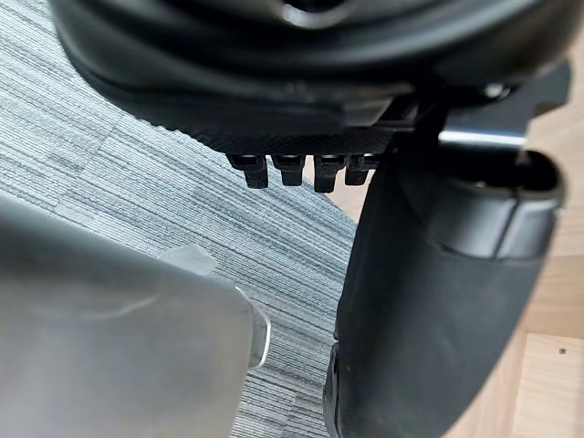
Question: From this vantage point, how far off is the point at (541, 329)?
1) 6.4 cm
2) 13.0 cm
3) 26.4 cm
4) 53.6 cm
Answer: 4

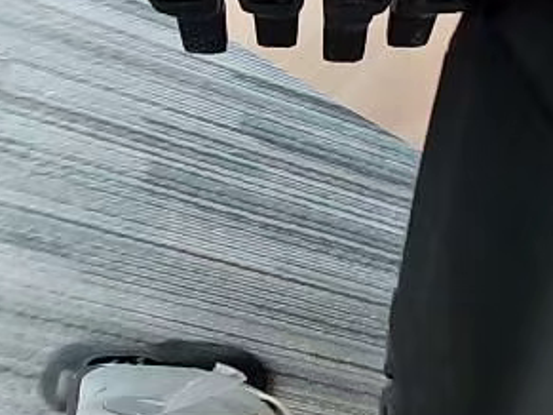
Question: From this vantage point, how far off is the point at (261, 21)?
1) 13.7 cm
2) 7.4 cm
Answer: 1

